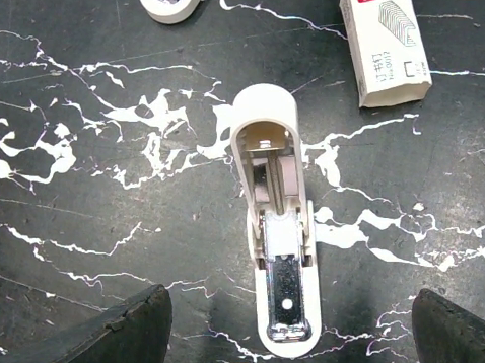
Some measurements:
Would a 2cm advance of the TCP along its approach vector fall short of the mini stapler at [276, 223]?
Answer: Yes
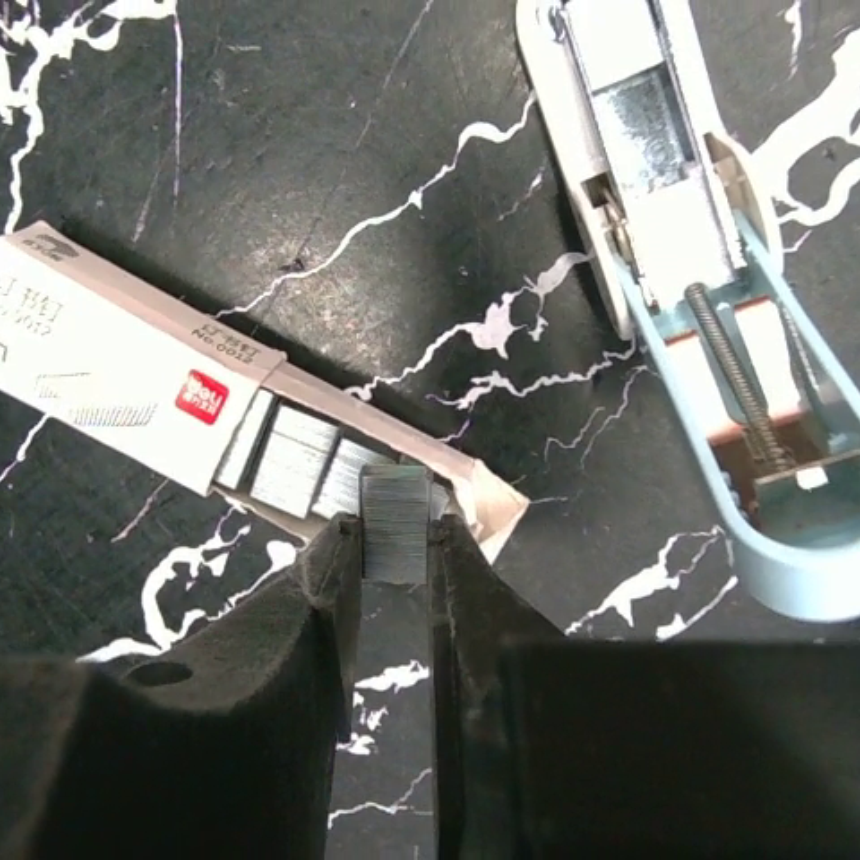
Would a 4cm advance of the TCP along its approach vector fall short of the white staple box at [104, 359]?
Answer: No
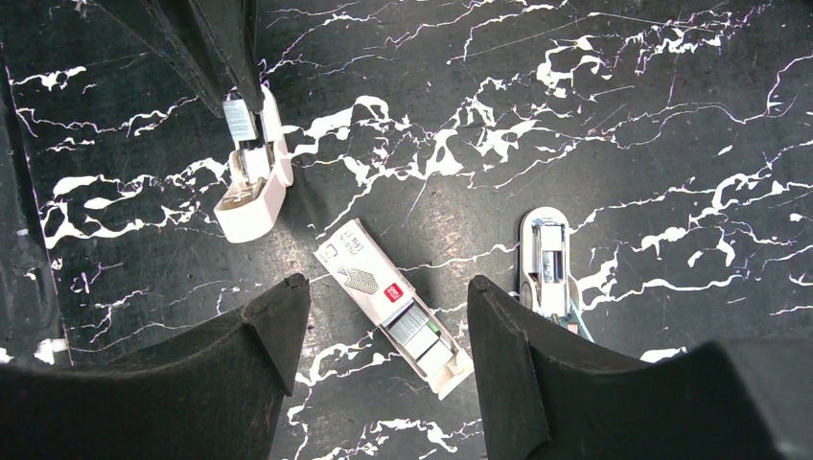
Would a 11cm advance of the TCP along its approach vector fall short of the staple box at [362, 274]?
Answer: No
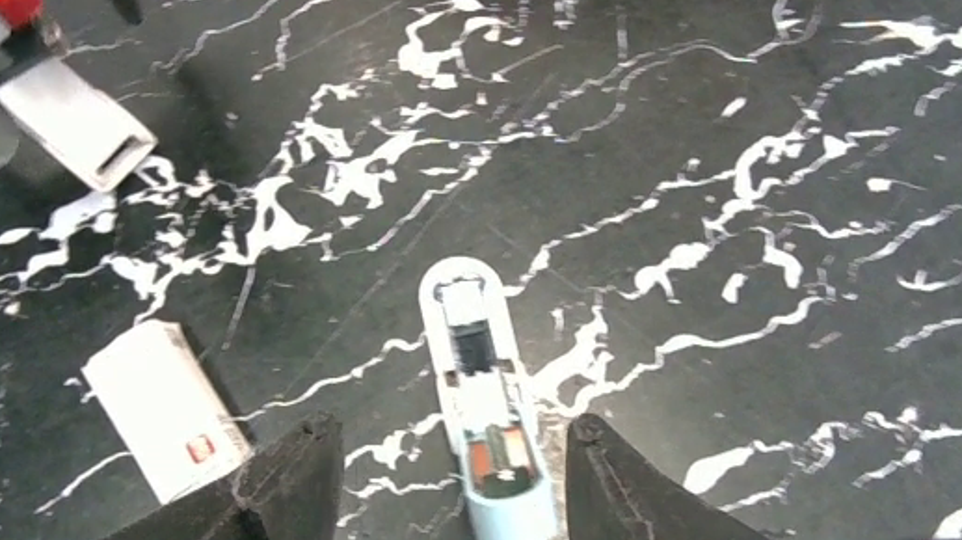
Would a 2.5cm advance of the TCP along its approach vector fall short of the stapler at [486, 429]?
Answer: Yes
